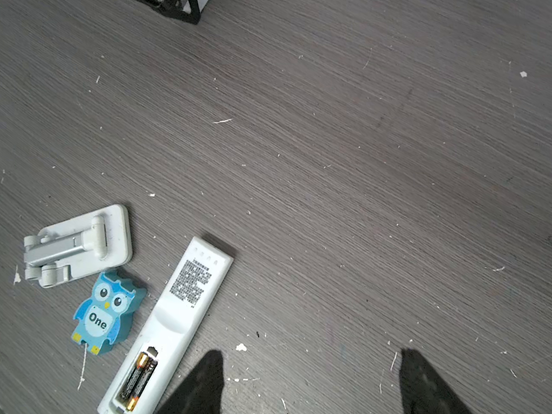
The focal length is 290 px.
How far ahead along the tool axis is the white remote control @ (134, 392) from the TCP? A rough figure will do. 4 in
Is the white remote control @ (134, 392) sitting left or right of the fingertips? left
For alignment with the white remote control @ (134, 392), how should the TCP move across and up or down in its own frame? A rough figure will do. left by 7 in, down by 8 in
